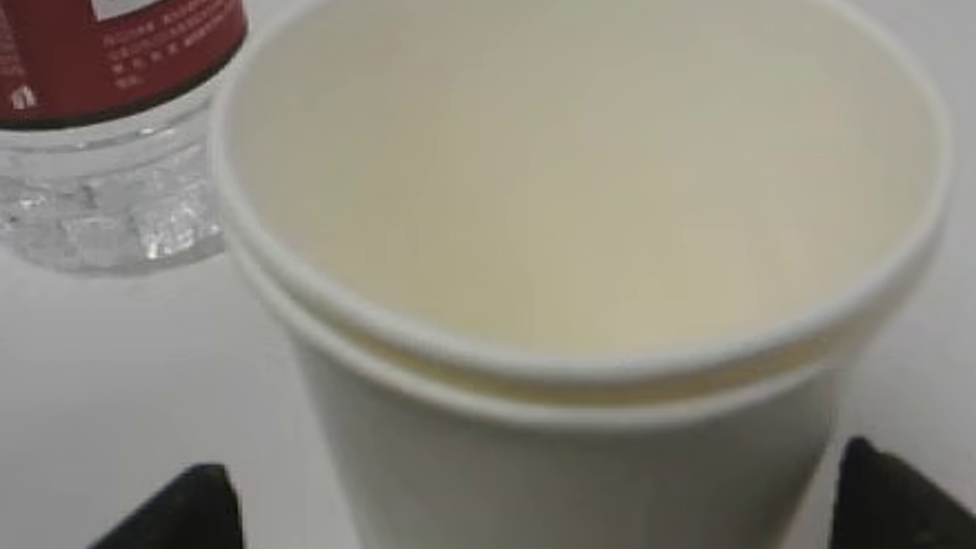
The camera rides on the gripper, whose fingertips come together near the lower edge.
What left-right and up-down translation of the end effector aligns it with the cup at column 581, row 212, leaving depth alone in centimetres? 0.7 cm to the right and 2.3 cm up to line up with the cup at column 581, row 212.
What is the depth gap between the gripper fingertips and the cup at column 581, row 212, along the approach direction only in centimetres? 3.8 cm ahead.
